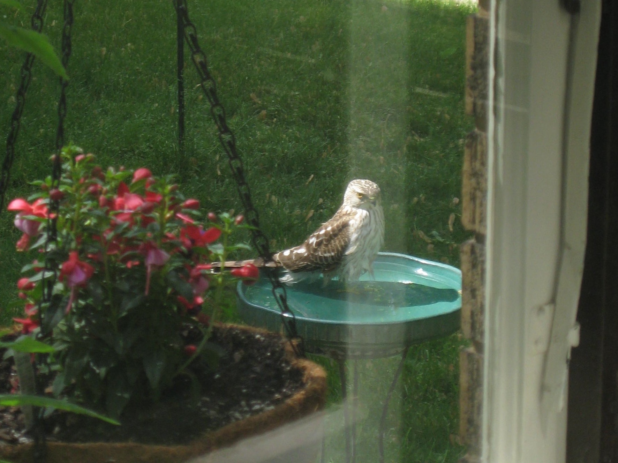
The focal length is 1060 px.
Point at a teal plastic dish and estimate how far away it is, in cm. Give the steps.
Position in the image: (365, 308)
Edge pixels: (243, 317), (460, 300)
Size in pixels = sqrt((460 - 243)**2 + (317 - 300)**2) = 218 px
Physical size ~ 40.6 cm
Depth = focal length * physical size / size in pixels = 1060 * 40.6 / 218 = 197.4 cm
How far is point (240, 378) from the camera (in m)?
1.699
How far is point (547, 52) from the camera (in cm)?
145.0
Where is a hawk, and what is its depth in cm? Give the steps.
Position in the image: (337, 240)
Edge pixels: (281, 280), (381, 208)
Size in pixels = sqrt((381 - 281)**2 + (280 - 208)**2) = 123 px
Physical size ~ 25.4 cm
Depth = focal length * physical size / size in pixels = 1060 * 25.4 / 123 = 218.9 cm
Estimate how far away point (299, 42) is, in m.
2.583
